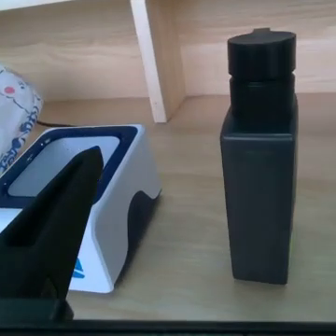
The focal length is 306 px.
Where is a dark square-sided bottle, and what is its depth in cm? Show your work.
Position in the image: (259, 159)
Edge pixels: (222, 154), (296, 157)
Span in pixels = sqrt((296 - 222)^2 + (157 - 154)^2) = 74 px
Actual span: about 3.5 cm
Depth = focal length * actual span / span in pixels = 306 * 3.5 / 74 = 14.5 cm
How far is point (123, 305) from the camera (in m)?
0.203
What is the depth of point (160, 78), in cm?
39.6
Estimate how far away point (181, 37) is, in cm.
43.8
